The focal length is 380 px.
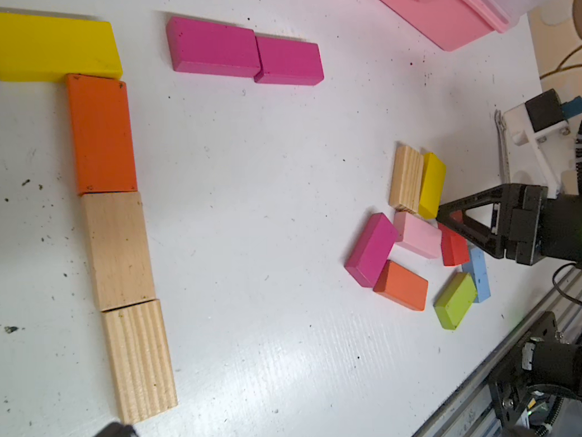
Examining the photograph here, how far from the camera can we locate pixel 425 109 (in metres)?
0.410

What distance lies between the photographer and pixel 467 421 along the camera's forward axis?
1.286ft

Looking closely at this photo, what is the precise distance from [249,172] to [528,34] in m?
0.577

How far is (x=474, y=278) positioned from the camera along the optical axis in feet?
1.339

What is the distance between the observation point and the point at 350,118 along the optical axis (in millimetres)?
345

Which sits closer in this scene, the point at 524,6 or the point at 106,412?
the point at 106,412

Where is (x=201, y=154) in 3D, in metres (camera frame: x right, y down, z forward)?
(-0.060, -0.040, 0.263)

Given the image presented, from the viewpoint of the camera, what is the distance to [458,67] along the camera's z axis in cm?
45.8

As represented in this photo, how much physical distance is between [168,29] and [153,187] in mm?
99

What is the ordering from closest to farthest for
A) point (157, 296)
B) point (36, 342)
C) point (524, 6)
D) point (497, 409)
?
point (36, 342)
point (157, 296)
point (524, 6)
point (497, 409)

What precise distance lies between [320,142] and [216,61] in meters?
0.104

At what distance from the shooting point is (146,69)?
0.816 ft

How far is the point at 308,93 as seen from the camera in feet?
1.054

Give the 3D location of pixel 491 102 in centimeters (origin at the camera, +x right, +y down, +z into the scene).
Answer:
(27.5, -14.9, 49.8)

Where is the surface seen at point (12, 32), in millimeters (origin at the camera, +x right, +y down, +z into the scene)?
(-138, -87, 200)

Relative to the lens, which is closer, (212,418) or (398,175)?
(212,418)

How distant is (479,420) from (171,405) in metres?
0.361

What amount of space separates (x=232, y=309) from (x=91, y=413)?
9.5cm

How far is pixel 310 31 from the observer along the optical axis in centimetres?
33.0

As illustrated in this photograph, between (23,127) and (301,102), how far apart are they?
18.9 centimetres

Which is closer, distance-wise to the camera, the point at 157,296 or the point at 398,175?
the point at 157,296

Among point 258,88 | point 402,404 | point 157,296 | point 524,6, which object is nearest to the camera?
point 157,296

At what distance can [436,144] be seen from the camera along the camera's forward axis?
1.368 ft
